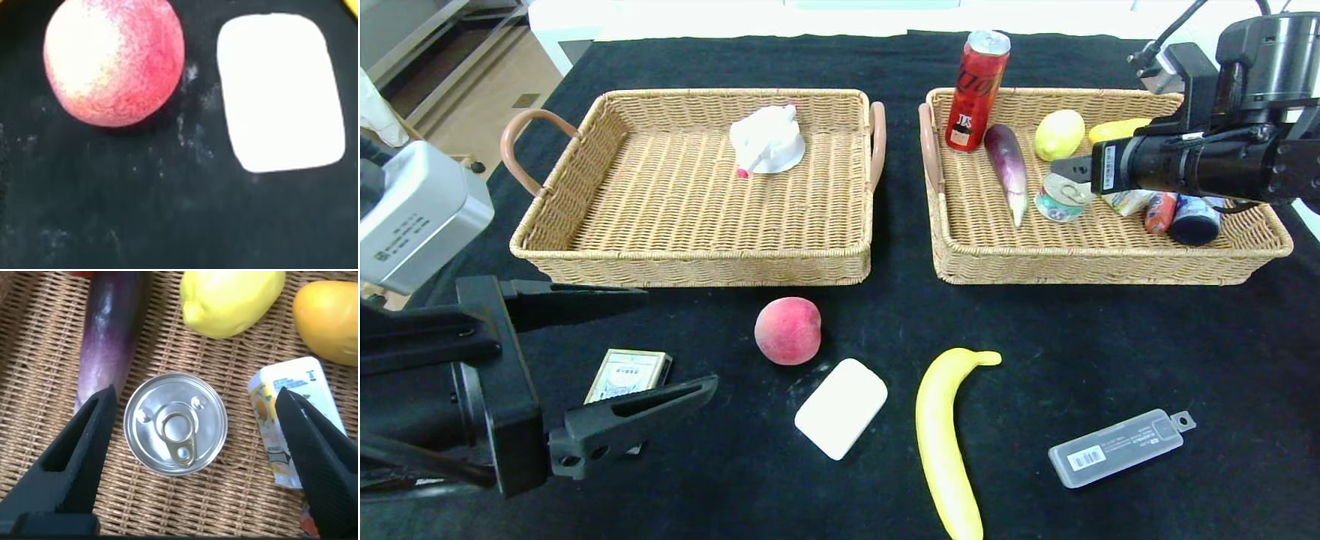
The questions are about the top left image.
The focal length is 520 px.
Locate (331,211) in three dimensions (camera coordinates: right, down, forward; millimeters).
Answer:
(85, 43, 293)

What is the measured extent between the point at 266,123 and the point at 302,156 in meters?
0.026

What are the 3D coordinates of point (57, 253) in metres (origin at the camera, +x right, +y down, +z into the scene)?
(-0.062, 0.061, 0.262)

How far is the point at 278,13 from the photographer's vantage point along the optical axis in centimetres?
31.7

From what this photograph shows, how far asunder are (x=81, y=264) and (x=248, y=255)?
0.289 ft

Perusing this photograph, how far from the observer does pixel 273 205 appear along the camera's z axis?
0.288 meters

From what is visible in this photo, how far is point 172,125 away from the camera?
0.288m

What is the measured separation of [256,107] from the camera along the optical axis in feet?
0.928

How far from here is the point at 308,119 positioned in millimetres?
287

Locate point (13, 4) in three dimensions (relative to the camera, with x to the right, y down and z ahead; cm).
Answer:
(-9.2, -7.2, 29.0)

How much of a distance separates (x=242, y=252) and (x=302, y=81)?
0.099 meters

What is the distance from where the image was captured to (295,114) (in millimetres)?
286

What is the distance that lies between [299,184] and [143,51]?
0.122m

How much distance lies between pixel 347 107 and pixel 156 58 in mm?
132

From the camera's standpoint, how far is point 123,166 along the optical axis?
0.913 ft

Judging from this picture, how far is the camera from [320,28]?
32.0 cm

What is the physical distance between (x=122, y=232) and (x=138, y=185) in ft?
0.086

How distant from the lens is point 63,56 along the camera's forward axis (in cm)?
23.0
